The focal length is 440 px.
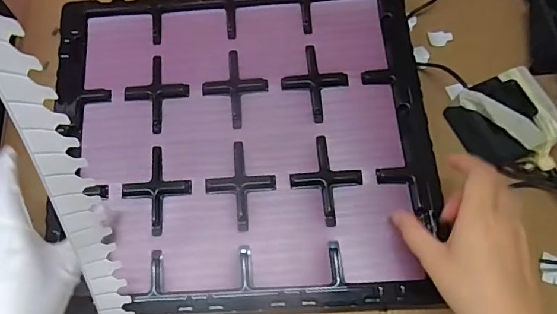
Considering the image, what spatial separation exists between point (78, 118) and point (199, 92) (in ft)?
0.420

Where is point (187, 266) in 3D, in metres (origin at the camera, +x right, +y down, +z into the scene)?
(-0.085, 0.103, 0.397)

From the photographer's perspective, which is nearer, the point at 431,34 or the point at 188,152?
the point at 188,152

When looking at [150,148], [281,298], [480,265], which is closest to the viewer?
[480,265]

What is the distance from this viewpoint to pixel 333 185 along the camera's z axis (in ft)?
1.406

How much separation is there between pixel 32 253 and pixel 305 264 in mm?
232

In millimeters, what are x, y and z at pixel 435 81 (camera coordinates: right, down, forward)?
(167, -82, 507)

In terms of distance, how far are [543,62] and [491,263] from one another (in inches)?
10.67

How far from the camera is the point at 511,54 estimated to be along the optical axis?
20.28 inches

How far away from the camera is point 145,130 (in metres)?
0.437

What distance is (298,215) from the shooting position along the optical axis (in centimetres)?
41.7

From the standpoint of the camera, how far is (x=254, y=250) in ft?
1.327

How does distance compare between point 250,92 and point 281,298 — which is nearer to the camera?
point 281,298

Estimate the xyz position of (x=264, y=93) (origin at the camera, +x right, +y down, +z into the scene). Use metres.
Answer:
(-0.016, -0.065, 0.456)

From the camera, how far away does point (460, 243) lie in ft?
1.117

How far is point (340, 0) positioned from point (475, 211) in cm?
26.9

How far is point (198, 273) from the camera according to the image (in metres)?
0.395

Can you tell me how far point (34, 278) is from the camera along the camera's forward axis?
0.307m

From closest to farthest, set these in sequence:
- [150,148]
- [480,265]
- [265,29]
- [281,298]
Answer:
[480,265], [281,298], [150,148], [265,29]

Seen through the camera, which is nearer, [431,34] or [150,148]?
[150,148]

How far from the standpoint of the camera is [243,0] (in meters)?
0.485

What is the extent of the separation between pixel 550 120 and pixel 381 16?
18.9cm

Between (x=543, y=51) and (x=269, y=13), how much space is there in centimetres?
28.5
